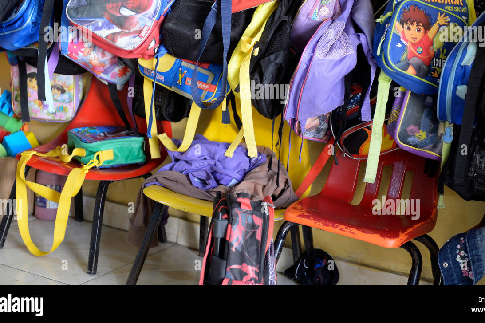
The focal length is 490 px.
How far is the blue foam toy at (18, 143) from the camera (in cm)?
230.5
